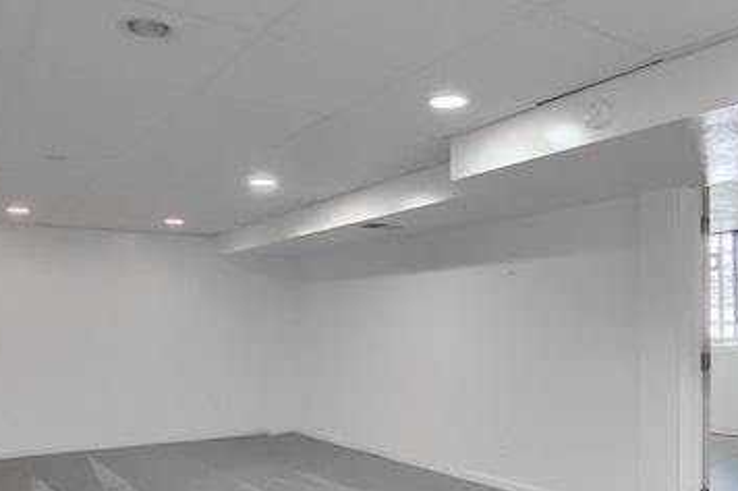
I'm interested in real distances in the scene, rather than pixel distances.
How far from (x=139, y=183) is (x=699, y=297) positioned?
3849 millimetres

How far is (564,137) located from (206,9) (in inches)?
65.1

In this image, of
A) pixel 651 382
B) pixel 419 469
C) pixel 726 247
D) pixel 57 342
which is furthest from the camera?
pixel 726 247

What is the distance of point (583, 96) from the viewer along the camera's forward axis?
295 centimetres

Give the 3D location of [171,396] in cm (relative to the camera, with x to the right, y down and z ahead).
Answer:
(-218, 168, 731)

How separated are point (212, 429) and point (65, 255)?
2.44m

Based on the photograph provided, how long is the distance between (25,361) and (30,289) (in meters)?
0.72

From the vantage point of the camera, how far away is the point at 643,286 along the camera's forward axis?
4.11 metres

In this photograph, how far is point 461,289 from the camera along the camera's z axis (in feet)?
18.4

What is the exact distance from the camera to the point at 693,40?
244cm

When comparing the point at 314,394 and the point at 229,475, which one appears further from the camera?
the point at 314,394

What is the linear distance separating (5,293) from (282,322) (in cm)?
290

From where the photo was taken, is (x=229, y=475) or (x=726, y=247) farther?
(x=726, y=247)

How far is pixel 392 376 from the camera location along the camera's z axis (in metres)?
6.34

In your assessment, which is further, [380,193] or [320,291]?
[320,291]

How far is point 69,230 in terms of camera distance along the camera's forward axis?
7.00 metres

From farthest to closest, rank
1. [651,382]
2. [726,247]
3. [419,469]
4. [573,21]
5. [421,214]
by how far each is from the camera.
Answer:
1. [726,247]
2. [419,469]
3. [421,214]
4. [651,382]
5. [573,21]

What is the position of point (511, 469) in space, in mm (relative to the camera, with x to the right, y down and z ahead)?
(1091, 1719, 4907)

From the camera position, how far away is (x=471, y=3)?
2199 mm

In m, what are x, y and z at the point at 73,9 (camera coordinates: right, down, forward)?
(-0.96, -0.76, 2.30)

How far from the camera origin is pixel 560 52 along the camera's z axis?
2.57 meters

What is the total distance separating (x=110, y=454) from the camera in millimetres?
6515

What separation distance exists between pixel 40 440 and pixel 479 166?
5.45m
